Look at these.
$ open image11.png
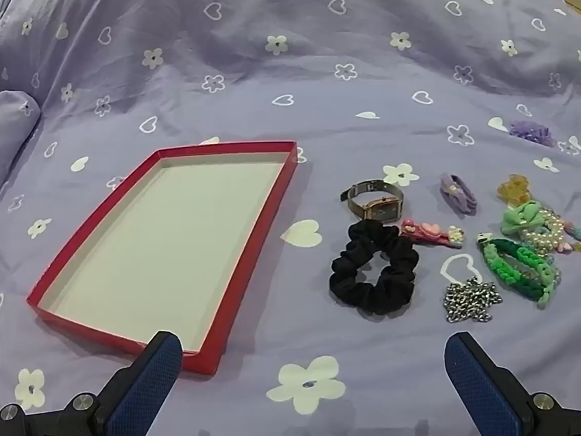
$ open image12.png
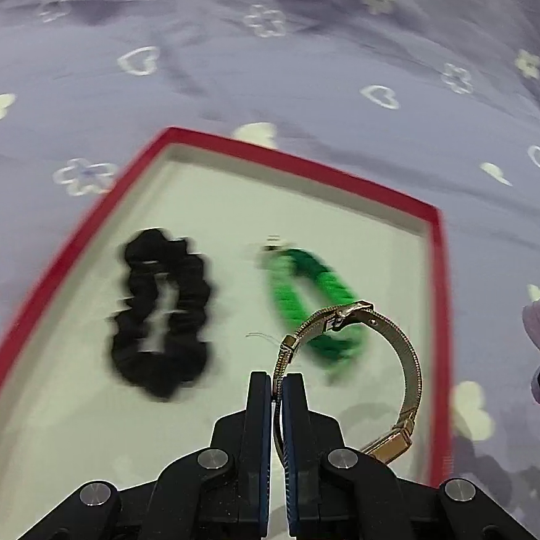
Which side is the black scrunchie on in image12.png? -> Left.
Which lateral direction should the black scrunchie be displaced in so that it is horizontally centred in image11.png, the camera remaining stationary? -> Left.
